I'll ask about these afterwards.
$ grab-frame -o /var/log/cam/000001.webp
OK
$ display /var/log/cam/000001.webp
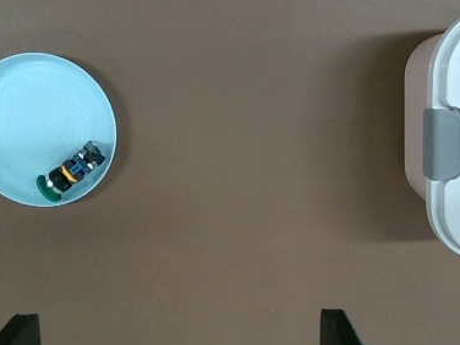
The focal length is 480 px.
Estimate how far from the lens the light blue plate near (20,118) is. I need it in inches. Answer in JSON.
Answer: {"estimate_in": 22.2}
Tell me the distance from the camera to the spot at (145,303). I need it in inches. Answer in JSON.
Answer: {"estimate_in": 24.7}
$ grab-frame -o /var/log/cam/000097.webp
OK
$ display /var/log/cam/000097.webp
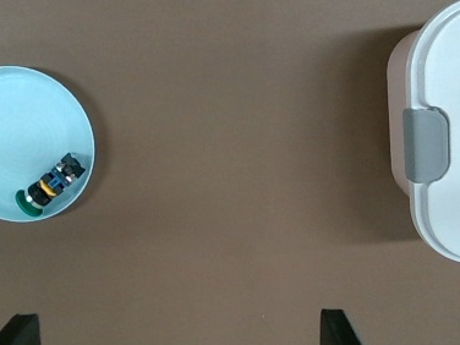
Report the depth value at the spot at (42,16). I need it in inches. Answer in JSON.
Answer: {"estimate_in": 20.6}
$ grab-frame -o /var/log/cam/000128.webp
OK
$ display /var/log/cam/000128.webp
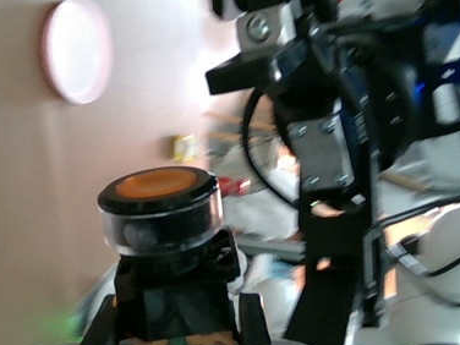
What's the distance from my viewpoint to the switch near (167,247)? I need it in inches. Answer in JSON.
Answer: {"estimate_in": 5.5}
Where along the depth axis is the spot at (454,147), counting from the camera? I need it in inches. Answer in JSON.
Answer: {"estimate_in": 12.1}
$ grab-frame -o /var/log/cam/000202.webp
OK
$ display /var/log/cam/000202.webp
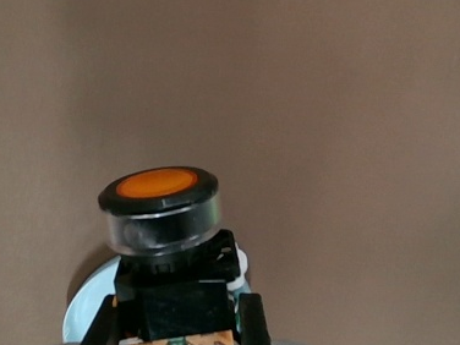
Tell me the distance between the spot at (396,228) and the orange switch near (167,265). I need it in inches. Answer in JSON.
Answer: {"estimate_in": 16.6}
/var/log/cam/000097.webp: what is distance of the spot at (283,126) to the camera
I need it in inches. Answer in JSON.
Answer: {"estimate_in": 22.1}
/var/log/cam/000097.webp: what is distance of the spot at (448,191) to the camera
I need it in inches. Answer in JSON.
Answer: {"estimate_in": 16.7}
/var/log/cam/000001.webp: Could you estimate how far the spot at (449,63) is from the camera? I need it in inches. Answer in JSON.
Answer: {"estimate_in": 16.2}
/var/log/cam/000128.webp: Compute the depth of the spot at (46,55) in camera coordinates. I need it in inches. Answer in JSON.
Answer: {"estimate_in": 30.1}
